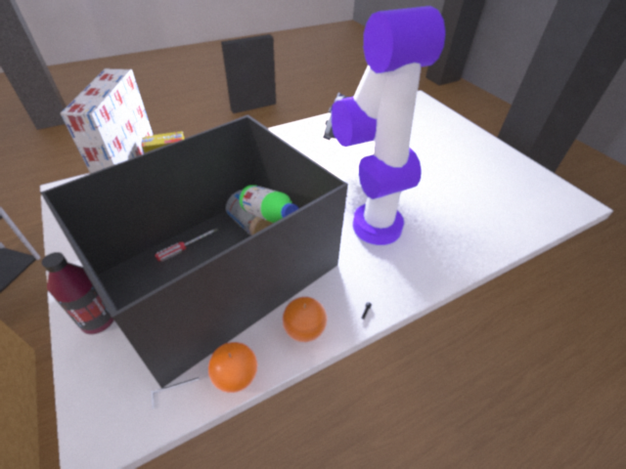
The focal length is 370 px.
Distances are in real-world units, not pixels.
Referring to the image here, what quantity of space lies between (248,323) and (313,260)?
16.6cm

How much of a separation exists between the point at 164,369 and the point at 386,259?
1.573 feet

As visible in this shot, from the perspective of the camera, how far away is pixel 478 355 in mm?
1337

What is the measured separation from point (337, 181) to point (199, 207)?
0.354 meters

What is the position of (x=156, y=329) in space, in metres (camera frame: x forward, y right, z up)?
(0.505, -0.214, -0.131)

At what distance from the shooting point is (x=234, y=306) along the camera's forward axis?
23.71 inches

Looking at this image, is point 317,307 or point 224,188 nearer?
point 317,307

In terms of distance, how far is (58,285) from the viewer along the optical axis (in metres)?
0.565

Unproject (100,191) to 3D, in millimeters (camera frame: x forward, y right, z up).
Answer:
(650, -376, 77)

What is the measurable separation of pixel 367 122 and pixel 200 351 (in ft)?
1.621

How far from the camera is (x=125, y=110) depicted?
0.744m

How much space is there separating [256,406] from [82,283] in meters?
0.795

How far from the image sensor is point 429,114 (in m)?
1.252

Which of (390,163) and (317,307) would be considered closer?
(317,307)

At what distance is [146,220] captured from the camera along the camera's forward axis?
0.750 m

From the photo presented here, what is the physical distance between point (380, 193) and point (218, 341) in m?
0.403

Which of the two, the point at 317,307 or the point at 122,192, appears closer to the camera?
the point at 317,307

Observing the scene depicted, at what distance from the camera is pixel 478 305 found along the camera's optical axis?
4.875 feet

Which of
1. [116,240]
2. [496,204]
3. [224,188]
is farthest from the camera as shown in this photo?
[496,204]

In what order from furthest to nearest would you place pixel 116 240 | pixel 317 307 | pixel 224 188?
pixel 224 188 → pixel 116 240 → pixel 317 307

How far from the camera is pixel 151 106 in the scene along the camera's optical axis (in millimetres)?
2536

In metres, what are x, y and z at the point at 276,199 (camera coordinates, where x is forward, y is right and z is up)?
(0.663, -0.066, 0.063)

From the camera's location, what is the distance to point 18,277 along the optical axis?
4.969 ft
